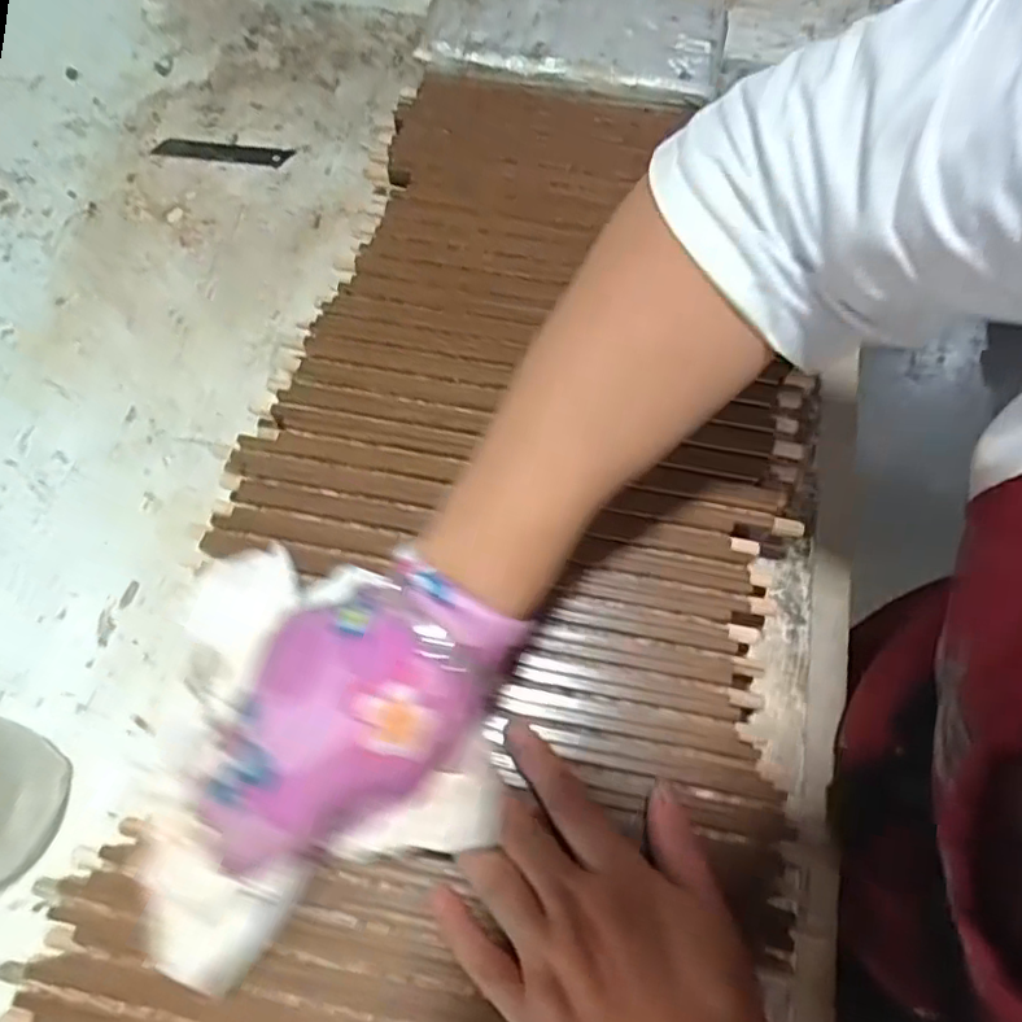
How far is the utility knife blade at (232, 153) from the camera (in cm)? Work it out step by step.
Edge pixels: (155, 146), (289, 159)
Actual size: about 9.8 cm
Apparent size = sqrt((289 - 155)^2 + (159 - 146)^2) = 135 px
Focal length: about 740 px
Depth = focal length * actual size / apparent size = 740 * 9.8 / 135 = 53.7 cm
